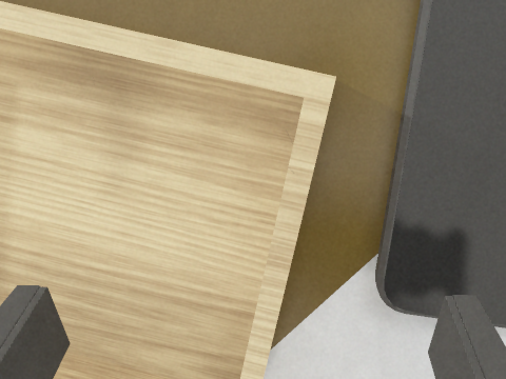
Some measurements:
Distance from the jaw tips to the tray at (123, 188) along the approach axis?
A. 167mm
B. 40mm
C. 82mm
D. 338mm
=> B. 40mm
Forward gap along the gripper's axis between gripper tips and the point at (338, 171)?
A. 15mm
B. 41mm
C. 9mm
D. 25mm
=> B. 41mm
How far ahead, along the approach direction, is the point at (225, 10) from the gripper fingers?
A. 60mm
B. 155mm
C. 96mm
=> A. 60mm
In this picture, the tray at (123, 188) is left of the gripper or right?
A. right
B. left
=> B. left
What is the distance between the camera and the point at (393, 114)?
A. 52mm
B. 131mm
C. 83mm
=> B. 131mm
